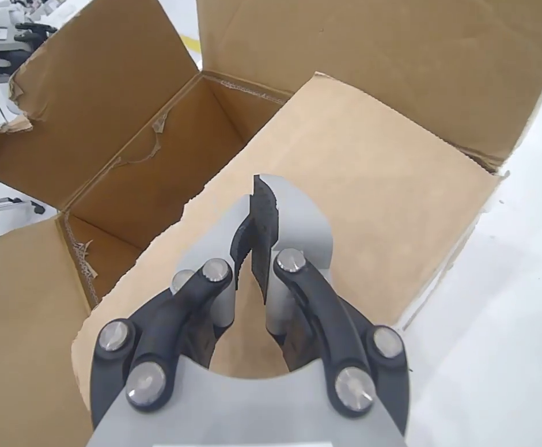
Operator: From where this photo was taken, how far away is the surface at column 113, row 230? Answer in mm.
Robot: I'd estimate 334 millimetres.
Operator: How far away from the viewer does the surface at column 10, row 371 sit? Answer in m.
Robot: Maybe 0.168 metres.
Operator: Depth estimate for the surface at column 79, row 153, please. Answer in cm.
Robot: Its depth is about 26.4 centimetres.
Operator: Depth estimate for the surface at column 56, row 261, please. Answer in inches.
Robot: The camera is 9.5 inches from the surface at column 56, row 261.
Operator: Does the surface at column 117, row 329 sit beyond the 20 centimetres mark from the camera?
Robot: No
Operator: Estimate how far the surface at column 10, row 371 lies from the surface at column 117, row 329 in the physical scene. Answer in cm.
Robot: Roughly 17.6 centimetres.
